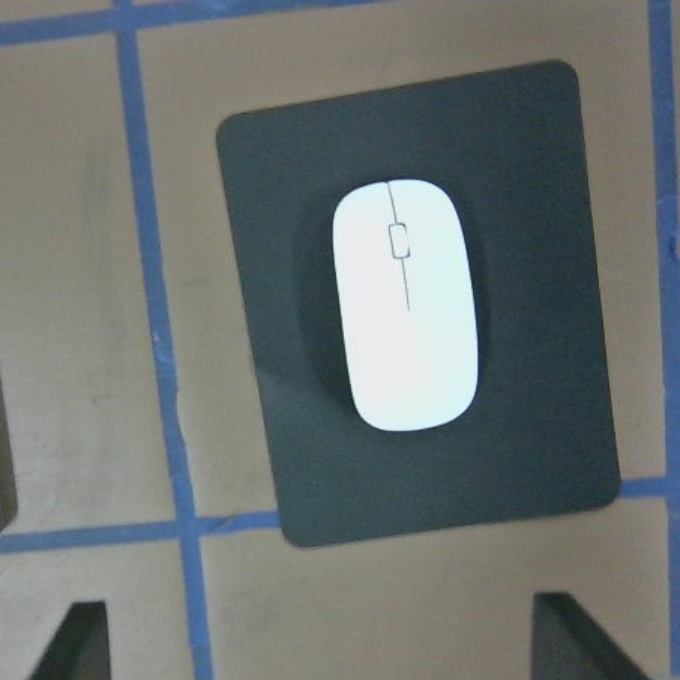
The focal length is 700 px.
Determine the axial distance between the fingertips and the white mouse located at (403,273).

0.151 m

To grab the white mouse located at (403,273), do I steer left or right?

right

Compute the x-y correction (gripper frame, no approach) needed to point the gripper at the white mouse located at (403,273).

right 0.048 m; up 0.079 m

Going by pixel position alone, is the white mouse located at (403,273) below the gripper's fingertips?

no

